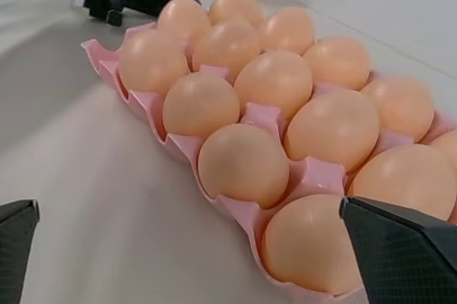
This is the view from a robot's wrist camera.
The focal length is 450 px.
how far away is the pale orange oval egg located at [241, 159] from the camera in this shot
Give it in inches.
Answer: 7.4 in or so.
How far should the jaws open to grab the pale orange oval egg located at [241, 159] (inches)?
Answer: Around 1.5 in, I'd say.
